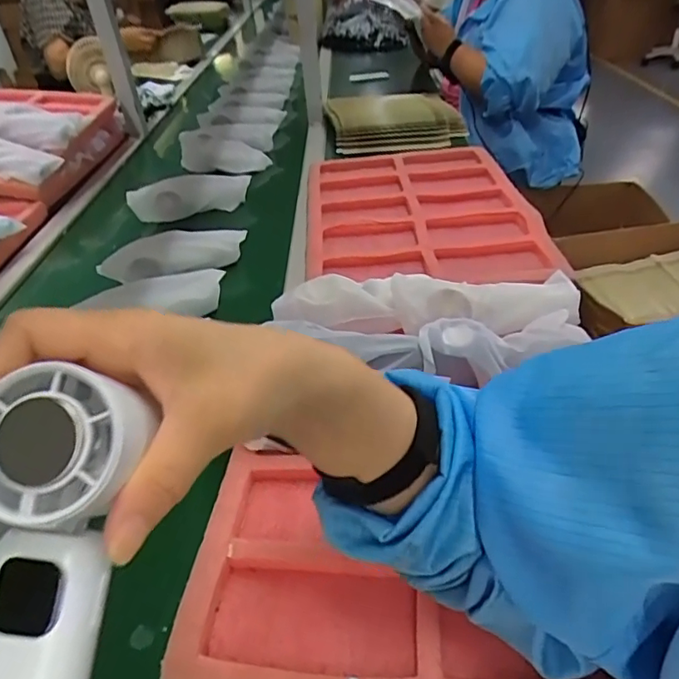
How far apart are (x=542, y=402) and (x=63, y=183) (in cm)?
100.1

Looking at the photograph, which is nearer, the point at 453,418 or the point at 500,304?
the point at 453,418

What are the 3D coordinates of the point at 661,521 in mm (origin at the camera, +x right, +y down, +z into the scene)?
(131, 74, 221)

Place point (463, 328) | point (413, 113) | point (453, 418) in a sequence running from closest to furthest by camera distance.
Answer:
point (453, 418)
point (463, 328)
point (413, 113)

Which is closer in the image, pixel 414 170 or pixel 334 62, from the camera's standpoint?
pixel 414 170

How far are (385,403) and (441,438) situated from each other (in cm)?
4.5

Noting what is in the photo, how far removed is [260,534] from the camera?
429mm

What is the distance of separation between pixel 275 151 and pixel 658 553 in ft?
3.827

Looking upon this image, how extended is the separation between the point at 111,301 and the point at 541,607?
23.10 inches

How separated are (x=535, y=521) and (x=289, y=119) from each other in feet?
4.379

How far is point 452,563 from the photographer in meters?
0.313

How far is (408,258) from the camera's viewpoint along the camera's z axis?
0.734 m

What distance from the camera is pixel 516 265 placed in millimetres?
707

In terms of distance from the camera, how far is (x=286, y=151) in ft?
4.108

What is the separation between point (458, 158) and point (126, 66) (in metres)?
0.713

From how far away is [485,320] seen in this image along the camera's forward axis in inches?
21.51

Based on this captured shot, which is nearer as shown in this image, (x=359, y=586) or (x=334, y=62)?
(x=359, y=586)

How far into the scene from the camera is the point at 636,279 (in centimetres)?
117.0

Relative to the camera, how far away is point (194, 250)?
750 mm

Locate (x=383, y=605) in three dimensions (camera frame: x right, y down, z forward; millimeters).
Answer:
(30, 181, 370)

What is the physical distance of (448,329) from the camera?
0.518 m

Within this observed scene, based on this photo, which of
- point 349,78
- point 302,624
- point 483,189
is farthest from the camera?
point 349,78

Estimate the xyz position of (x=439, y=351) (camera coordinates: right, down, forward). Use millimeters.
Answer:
(92, 11, 500)
